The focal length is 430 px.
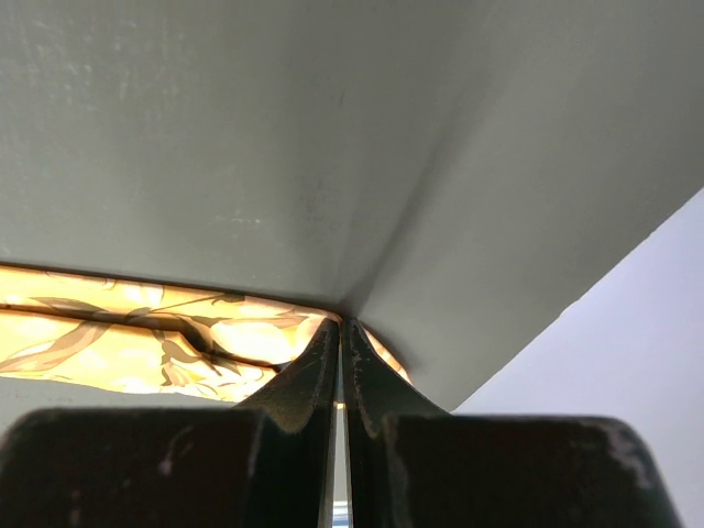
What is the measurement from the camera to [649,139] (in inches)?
4.07

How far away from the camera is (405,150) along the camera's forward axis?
97 millimetres

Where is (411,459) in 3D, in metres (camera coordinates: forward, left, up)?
(0.032, -0.004, -0.014)

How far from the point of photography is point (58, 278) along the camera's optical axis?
115 mm

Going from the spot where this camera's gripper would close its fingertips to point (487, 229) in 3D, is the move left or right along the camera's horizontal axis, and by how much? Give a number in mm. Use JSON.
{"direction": "right", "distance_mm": 42}

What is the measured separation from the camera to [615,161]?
0.352ft

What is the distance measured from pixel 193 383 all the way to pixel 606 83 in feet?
0.482

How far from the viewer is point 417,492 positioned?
0.100 ft

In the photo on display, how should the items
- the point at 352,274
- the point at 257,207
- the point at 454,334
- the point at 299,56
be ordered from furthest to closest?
the point at 454,334 > the point at 352,274 > the point at 257,207 > the point at 299,56

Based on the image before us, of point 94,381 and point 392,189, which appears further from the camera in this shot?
point 94,381

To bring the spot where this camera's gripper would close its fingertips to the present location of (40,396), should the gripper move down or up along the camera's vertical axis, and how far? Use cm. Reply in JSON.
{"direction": "down", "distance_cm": 3.0}

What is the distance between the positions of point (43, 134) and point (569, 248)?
0.137 meters

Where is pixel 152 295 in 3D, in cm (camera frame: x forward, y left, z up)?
(12.4, 5.7, -0.8)

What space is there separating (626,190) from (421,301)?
66mm

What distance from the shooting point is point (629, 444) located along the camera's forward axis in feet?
0.108

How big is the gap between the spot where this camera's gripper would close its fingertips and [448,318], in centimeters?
3.7

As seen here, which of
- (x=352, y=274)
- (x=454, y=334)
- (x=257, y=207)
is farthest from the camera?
(x=454, y=334)

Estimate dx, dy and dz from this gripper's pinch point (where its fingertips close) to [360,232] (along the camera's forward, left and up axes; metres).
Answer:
(-0.033, -0.006, 0.030)

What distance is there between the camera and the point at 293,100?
0.281 feet

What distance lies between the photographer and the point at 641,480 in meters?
0.031

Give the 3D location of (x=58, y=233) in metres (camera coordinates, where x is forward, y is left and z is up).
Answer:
(0.105, 0.072, 0.008)

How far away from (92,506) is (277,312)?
0.344ft

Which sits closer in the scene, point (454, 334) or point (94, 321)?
point (94, 321)

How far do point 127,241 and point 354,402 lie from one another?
0.072 metres

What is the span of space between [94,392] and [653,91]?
0.657ft

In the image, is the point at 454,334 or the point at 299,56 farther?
the point at 454,334

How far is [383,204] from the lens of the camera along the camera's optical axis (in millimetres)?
109
